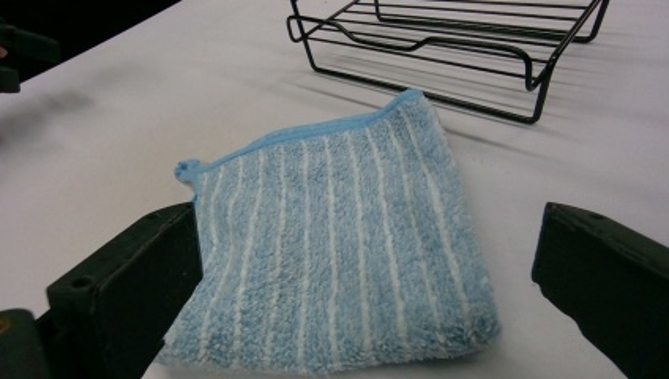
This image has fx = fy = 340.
The depth at the spot at (245, 117) is 29.6 cm.
The distance of the spot at (245, 117) from the spot at (256, 266) is about 16.3 cm.
Seen from the camera, of the spot at (340, 354) and the spot at (256, 266) the further one is the spot at (256, 266).
The spot at (330, 32) appears at a camera distance of 37.5 cm.
The spot at (581, 345) sits 12.9 cm from the camera.
Of the spot at (220, 354) and the spot at (370, 196), the more remote from the camera is the spot at (370, 196).
